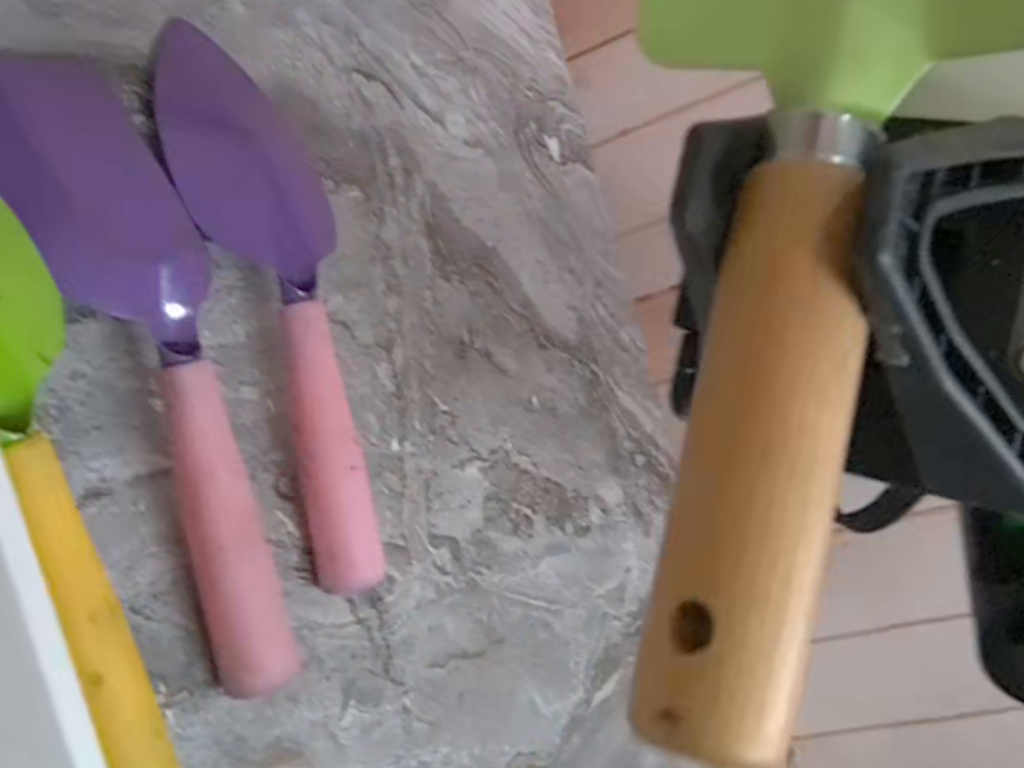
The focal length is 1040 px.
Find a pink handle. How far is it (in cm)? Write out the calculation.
Pixel: (254, 648)
Edge pixels: (183, 363), (266, 693)
Span in pixels = sqrt((266 - 183)^2 + (693 - 363)^2) = 340 px
Actual span: about 10.0 cm
Depth = focal length * actual span / span in pixels = 1040 * 10.0 / 340 = 30.6 cm
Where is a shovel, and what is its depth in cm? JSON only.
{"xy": [37, 113], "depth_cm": 30.8}
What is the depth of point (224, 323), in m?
0.375
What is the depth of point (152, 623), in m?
0.316
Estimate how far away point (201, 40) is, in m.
0.390
